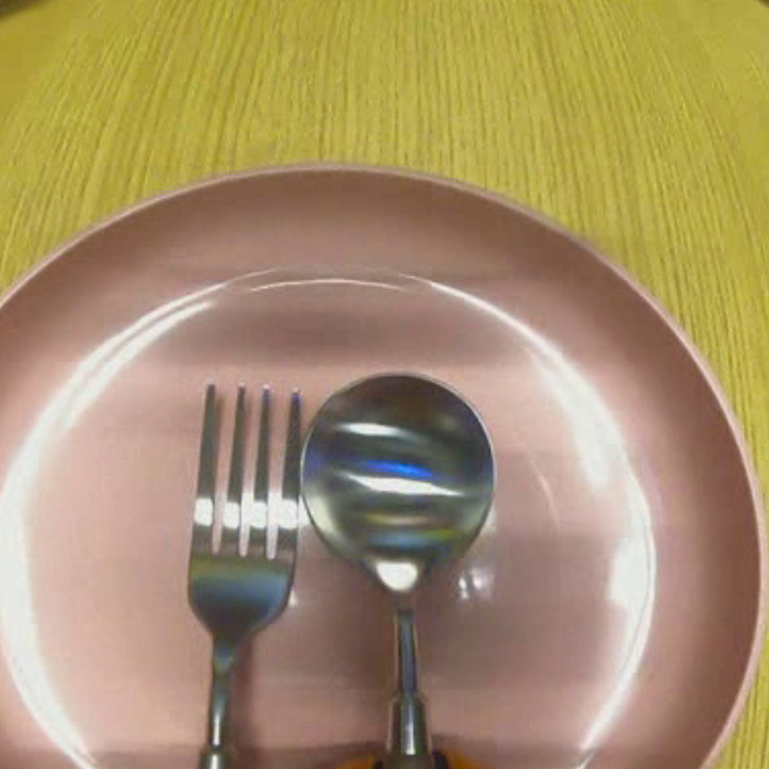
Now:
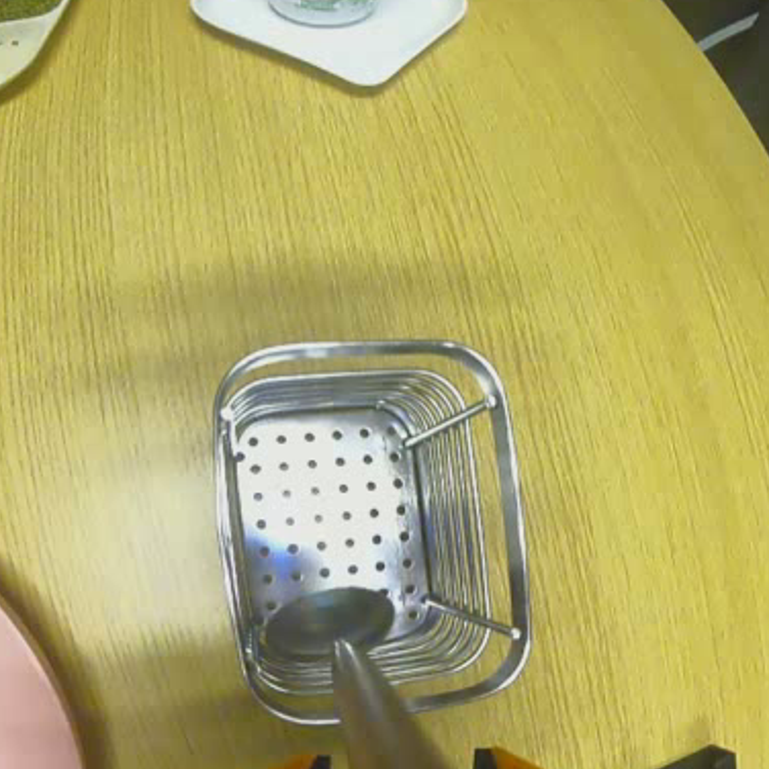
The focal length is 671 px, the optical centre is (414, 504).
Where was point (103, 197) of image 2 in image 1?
[710, 66]
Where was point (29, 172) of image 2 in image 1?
[624, 17]
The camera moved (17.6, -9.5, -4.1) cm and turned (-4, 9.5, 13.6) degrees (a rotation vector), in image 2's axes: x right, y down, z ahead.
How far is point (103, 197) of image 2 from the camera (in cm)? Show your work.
In image 1: (710, 66)
Lens distortion: too large to triangulate
Depth ≈ 24.7 cm
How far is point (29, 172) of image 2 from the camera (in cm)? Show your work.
In image 1: (624, 17)
Lens distortion: too large to triangulate
Depth ≈ 23.8 cm
